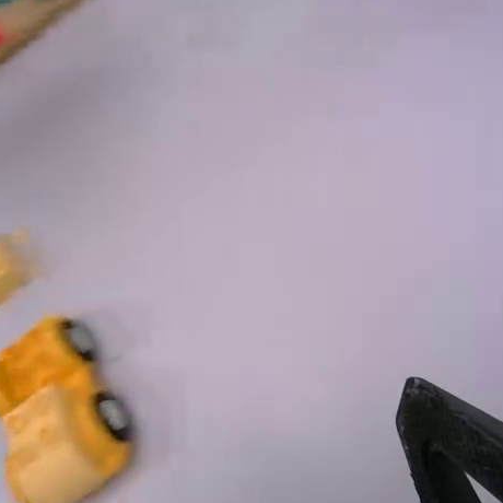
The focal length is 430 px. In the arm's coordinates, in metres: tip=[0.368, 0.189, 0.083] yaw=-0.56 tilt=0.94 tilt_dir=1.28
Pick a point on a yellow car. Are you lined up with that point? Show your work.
Yellow car: pixel (69, 434)
Where the gripper would land, going straight down: (281, 426)
Gap right in the image ≈ -0.091 m
Gap up in the image ≈ -0.003 m
Image right, in the arm's axes = (cos(yaw), sin(yaw)) = (cos(-0.56), sin(-0.56)) = (0.847, -0.531)
Image up, in the arm's axes = (-sin(yaw), cos(yaw)) = (0.531, 0.847)
Move = gap right × image right + gap up × image up = -0.091 × (0.847, -0.531) + (-0.003) × (0.531, 0.847) = (-0.079, 0.046) m
New position = tip + move = (0.368, 0.189) + (-0.079, 0.046) = (0.289, 0.235) m
Distance to move = √((-0.079)² + 0.046²) = 0.091 m
Lined up (within 0.02 m)? 0.091 ≥ 0.02, so no
